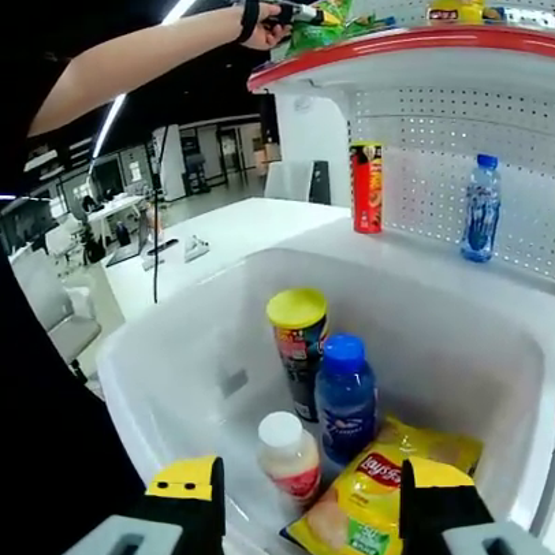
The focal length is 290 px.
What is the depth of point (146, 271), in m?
1.06
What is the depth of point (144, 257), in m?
1.19
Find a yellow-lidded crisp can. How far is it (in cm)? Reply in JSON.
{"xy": [298, 343], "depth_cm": 32.5}
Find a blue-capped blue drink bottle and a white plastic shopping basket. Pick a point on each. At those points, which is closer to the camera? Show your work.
Blue-capped blue drink bottle: at (343, 397), depth ≈ 28.0 cm
White plastic shopping basket: at (159, 403), depth ≈ 32.9 cm
Compare the depths: 28.0 < 32.9
Answer: blue-capped blue drink bottle
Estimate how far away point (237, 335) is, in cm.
42.5
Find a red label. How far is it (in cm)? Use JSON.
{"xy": [298, 481], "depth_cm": 24.9}
